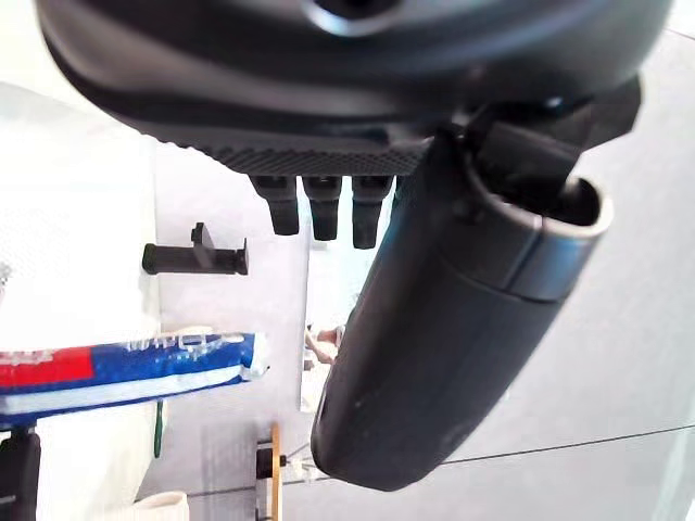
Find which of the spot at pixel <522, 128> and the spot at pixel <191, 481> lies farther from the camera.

The spot at pixel <191, 481>

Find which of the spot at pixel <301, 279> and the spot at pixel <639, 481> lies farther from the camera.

The spot at pixel <639, 481>

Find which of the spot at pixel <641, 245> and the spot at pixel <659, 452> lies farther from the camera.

The spot at pixel <659, 452>

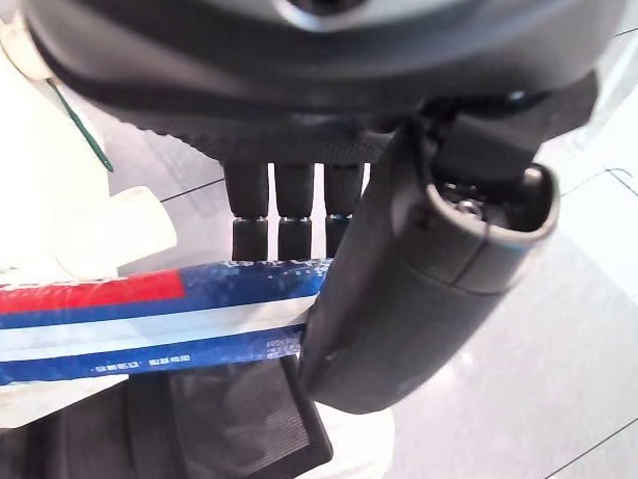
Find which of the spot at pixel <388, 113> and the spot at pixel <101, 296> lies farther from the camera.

The spot at pixel <101, 296>

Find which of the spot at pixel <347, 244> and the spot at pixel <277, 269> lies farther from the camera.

The spot at pixel <277, 269>

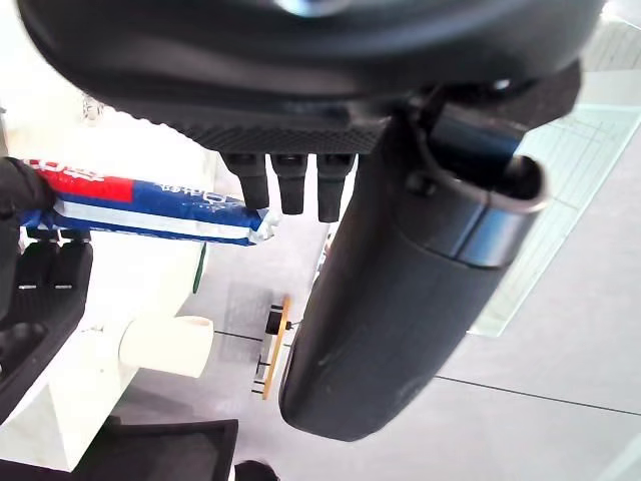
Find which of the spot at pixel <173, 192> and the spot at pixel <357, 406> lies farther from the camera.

The spot at pixel <173, 192>

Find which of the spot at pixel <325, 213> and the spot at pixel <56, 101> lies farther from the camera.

The spot at pixel <56, 101>

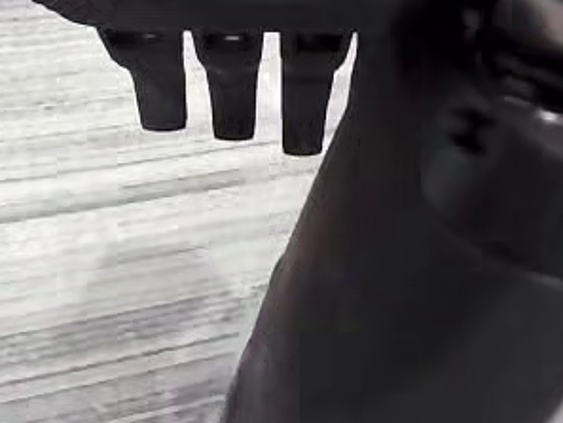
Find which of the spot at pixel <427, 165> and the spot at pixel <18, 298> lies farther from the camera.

The spot at pixel <18, 298>

